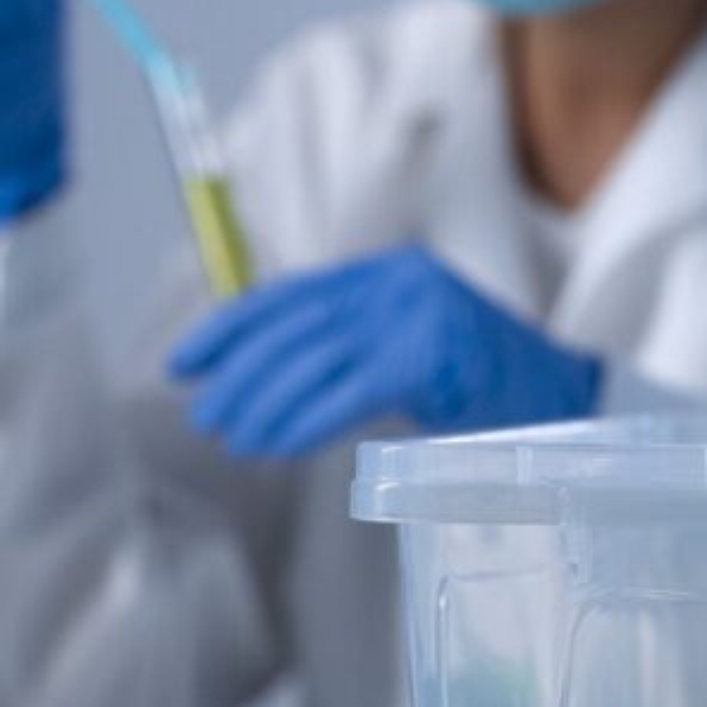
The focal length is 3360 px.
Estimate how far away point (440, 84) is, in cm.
157.3
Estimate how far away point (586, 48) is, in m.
1.565
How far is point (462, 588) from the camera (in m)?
0.948
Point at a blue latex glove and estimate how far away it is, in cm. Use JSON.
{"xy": [373, 359], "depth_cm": 134.8}
